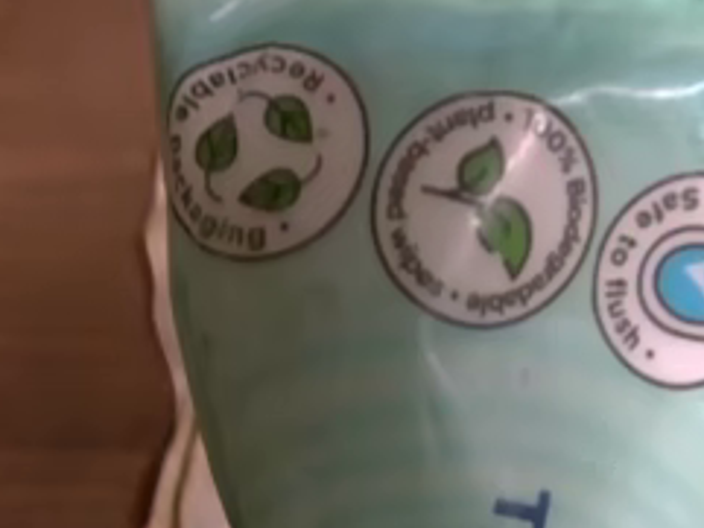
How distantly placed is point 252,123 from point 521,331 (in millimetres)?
30

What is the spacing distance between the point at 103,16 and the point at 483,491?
0.363 m

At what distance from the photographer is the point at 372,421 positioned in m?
0.067

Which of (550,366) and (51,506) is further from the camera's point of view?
(51,506)

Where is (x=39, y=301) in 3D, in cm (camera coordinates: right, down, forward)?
(-12.3, 1.5, 38.2)

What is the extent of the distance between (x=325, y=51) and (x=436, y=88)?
1.1 centimetres

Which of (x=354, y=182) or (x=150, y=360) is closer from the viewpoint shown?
(x=354, y=182)

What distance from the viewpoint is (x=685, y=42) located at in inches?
2.98

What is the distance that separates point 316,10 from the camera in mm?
81

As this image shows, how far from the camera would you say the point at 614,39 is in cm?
7.5

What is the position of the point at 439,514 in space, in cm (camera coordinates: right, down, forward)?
(0.6, 1.7, 6.3)

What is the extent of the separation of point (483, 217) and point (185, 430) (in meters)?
0.321

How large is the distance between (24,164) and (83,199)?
27mm

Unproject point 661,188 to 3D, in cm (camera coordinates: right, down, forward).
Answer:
(2.4, -0.6, 7.2)

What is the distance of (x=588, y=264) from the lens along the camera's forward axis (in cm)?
7.0

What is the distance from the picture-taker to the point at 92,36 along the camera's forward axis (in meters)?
0.389

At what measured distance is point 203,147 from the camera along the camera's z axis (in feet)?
0.273

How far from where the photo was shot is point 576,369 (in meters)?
0.067

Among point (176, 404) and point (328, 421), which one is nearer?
point (328, 421)

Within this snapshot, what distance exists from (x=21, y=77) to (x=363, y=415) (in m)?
0.355

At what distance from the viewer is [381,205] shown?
7.3cm
